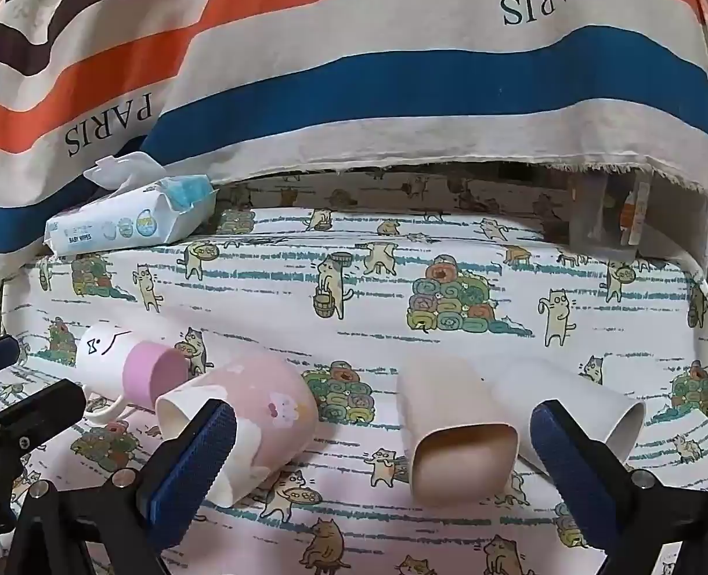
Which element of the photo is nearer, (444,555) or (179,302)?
(444,555)

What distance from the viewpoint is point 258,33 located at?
11.63 inches

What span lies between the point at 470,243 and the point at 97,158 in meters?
0.45

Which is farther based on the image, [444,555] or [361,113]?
[361,113]

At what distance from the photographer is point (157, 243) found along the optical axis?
1.053 ft

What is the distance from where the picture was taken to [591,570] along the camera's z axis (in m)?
0.12

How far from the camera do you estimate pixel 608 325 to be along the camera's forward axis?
27.7 cm

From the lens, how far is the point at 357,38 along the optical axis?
0.28 m

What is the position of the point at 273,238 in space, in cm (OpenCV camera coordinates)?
(-8.0, -4.9, 34.4)

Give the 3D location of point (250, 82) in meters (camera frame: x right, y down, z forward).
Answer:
(-0.113, -0.217, 0.324)

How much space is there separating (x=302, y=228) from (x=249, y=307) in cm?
11.0

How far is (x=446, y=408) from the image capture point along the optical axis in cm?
21.0

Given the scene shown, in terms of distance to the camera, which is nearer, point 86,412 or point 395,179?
point 86,412

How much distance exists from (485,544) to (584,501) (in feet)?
0.49

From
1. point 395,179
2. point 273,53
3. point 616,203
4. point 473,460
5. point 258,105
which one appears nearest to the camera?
point 473,460

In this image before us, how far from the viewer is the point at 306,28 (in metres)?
0.29

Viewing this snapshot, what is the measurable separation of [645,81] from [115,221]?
19.15 inches

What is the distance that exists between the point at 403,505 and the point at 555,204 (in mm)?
400

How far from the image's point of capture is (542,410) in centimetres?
9.3

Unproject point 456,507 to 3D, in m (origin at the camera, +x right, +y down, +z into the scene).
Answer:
(0.066, 0.148, 0.199)

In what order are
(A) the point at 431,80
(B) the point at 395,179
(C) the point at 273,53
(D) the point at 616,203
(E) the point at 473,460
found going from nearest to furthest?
(E) the point at 473,460, (D) the point at 616,203, (A) the point at 431,80, (C) the point at 273,53, (B) the point at 395,179

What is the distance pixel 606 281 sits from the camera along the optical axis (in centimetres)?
27.2

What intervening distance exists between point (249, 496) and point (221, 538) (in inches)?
1.68
